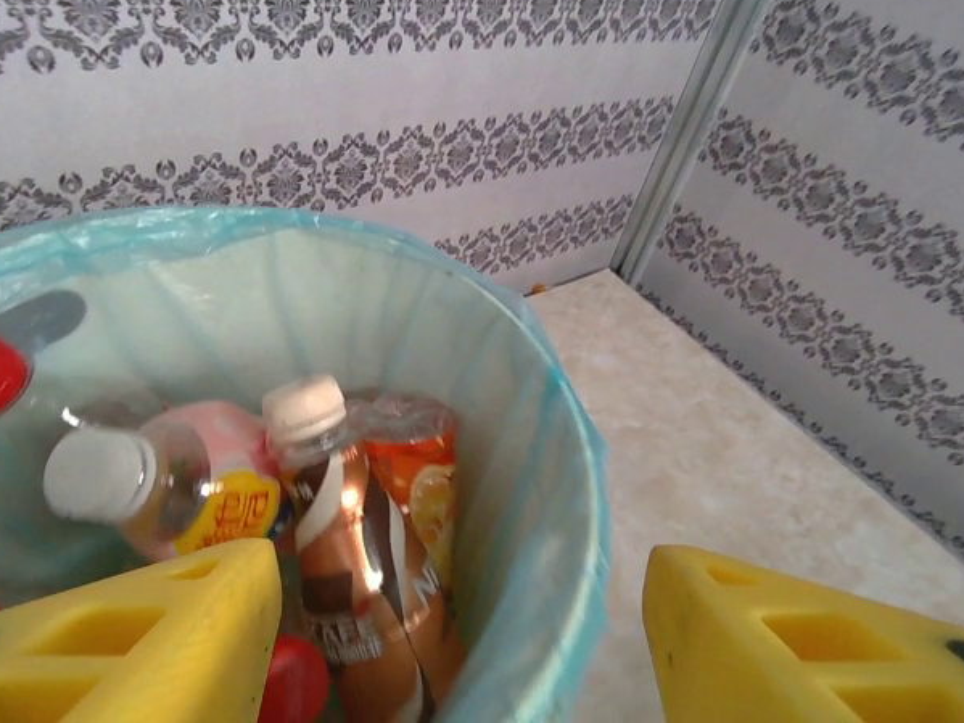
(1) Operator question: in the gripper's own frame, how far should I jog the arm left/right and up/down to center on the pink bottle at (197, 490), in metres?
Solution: The alignment correction needed for the pink bottle at (197, 490) in the gripper's frame is 0.099 m to the left and 0.081 m down.
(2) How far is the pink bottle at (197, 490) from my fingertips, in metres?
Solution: 0.174 m in a straight line.
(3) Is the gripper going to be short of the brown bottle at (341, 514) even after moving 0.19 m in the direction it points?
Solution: nope
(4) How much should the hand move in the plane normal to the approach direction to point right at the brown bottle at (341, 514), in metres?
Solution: You'd move 0.048 m to the left and 0.100 m down.
